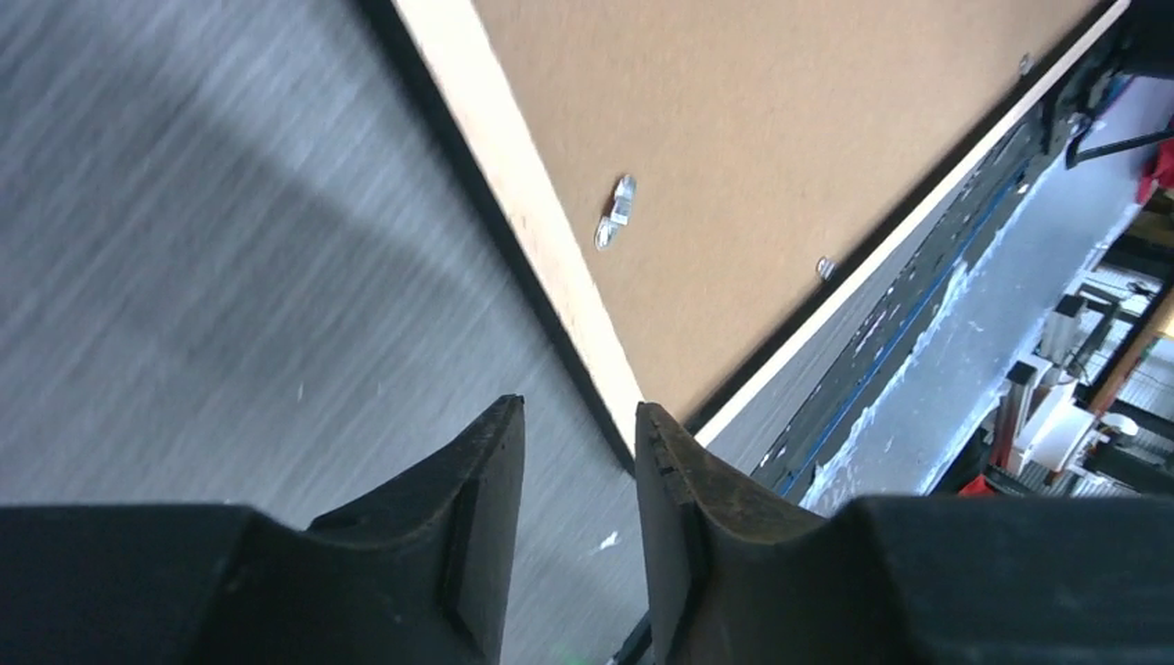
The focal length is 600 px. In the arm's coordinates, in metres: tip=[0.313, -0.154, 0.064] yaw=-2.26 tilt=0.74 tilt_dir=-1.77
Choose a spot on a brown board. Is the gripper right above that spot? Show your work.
Brown board: at (775, 110)
Where the gripper would land: (472, 326)
Offset right in the image ≈ 0.123 m
Offset up in the image ≈ 0.050 m
Image right, in the arm's axes = (cos(yaw), sin(yaw)) = (cos(-2.26), sin(-2.26)) = (-0.636, -0.772)
Image up, in the arm's axes = (-sin(yaw), cos(yaw)) = (0.772, -0.636)
Move = offset right · image right + offset up · image up = 0.123 · (-0.636, -0.772) + 0.050 · (0.772, -0.636) = (-0.040, -0.127) m
Target = tip + move = (0.313, -0.154) + (-0.040, -0.127) = (0.273, -0.281) m
Length of the move = √((-0.040)² + (-0.127)²) = 0.133 m
Lined up (within 0.02 m)? 0.133 ≥ 0.02, so no
